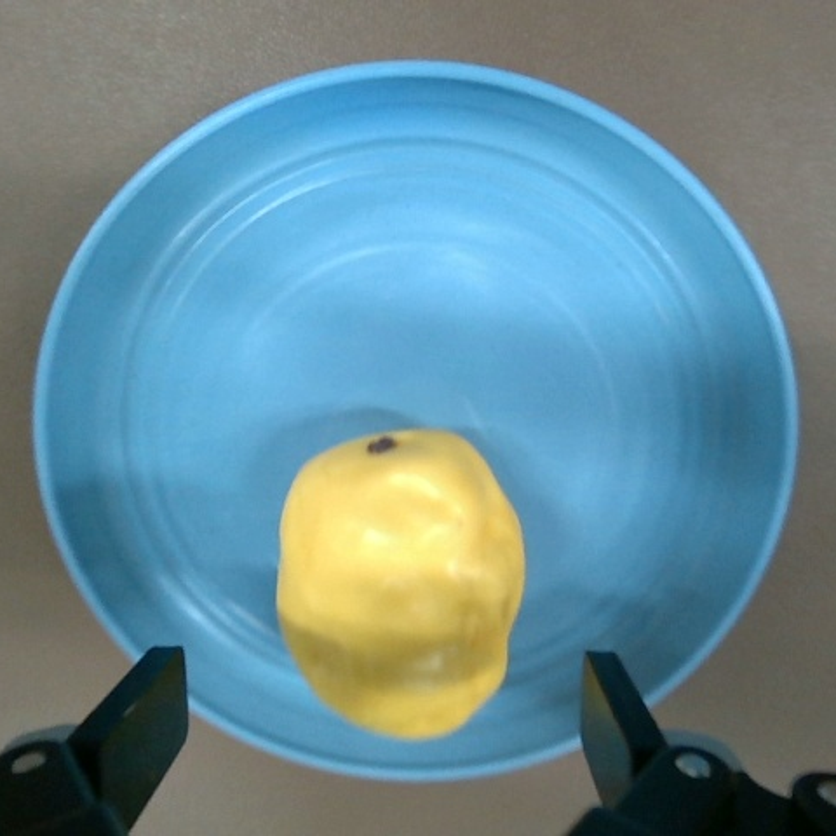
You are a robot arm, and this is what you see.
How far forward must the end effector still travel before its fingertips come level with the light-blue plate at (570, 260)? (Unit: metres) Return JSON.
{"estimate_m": 0.025}

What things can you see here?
I can see a lumpy yellow fruit-like object, a blue plate, a brownish surface and two black gripper fingers.

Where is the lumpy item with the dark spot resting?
On the round plate.

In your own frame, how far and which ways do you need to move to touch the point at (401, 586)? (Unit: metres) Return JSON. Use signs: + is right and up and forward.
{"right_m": 0.003, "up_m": 0.023, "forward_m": -0.007}

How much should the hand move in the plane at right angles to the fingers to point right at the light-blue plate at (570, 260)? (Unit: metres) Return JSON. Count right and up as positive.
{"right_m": 0.047, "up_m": 0.100}

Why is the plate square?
The plate isn't square; it's round.

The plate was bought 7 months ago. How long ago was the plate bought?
The plate was bought 7 months ago.

